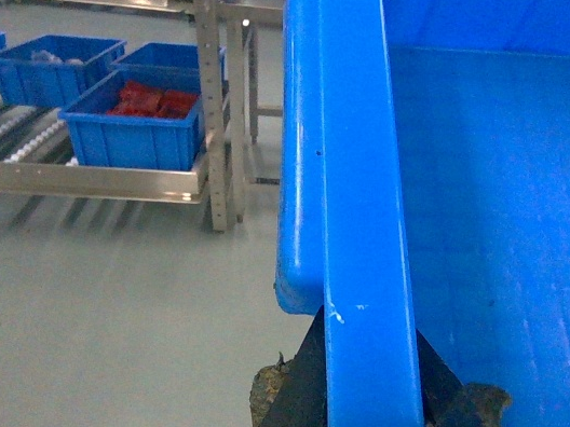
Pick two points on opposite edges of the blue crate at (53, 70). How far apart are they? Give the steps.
Real size: about 48.5 cm
Edges: (0, 89), (124, 46)
Apparent size = sqrt((124 - 0)^2 + (89 - 46)^2) = 131 px
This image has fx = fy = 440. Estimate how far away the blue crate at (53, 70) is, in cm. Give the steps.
Depth = focal length * real size / apparent size = 440 * 48.5 / 131 = 162.9 cm
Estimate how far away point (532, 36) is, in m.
0.294
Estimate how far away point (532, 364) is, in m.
0.229
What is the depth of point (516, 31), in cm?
28.9
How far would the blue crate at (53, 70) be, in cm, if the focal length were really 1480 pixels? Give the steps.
Depth = focal length * real size / apparent size = 1480 * 48.5 / 131 = 547.9 cm
